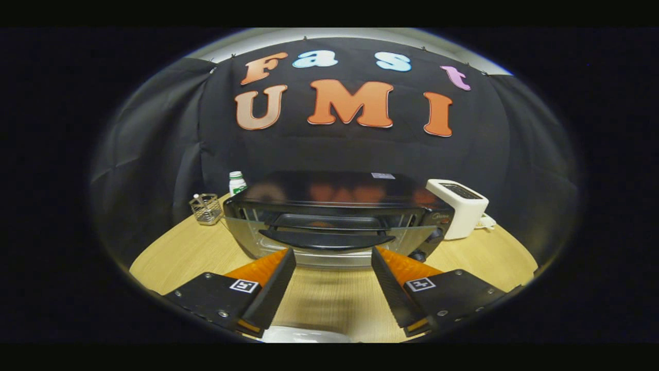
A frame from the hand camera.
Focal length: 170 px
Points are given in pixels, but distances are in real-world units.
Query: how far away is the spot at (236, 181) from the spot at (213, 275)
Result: 19.9 in.
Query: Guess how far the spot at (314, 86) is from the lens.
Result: 23.7 in.
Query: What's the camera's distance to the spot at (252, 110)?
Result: 26.2 in.
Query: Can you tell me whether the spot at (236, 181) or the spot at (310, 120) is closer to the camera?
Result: The spot at (236, 181).
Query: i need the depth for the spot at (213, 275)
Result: 2.9 in.
